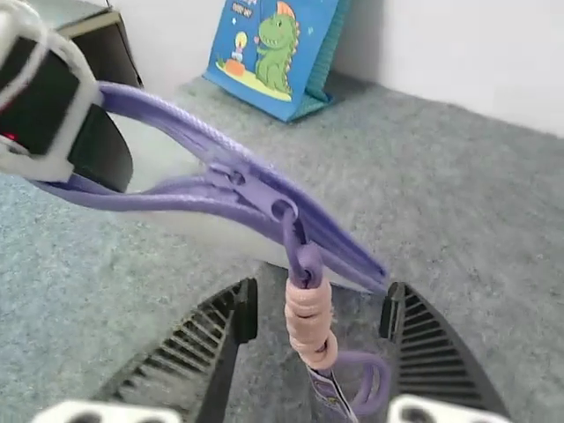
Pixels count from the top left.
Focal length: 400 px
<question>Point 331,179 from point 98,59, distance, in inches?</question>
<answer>Estimated: 45.9 inches.</answer>
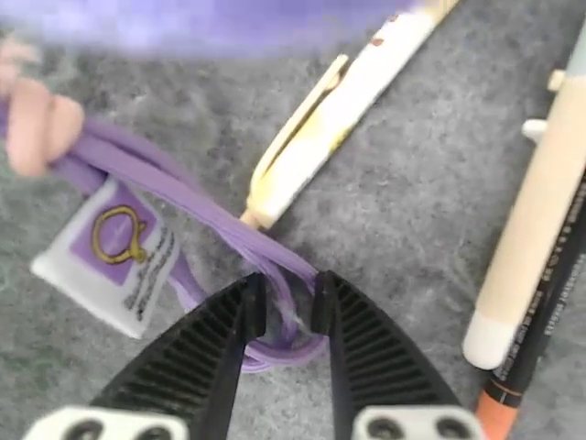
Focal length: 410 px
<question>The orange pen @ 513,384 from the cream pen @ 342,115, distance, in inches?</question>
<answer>Estimated: 3.5 inches.</answer>
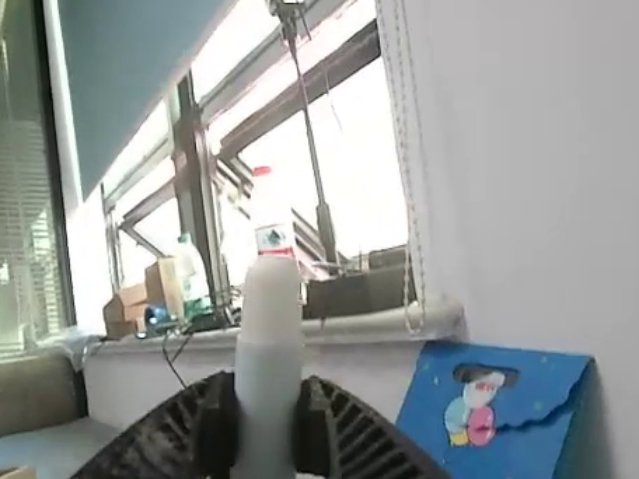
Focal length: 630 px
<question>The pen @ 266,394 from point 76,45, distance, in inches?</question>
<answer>Estimated: 99.3 inches.</answer>
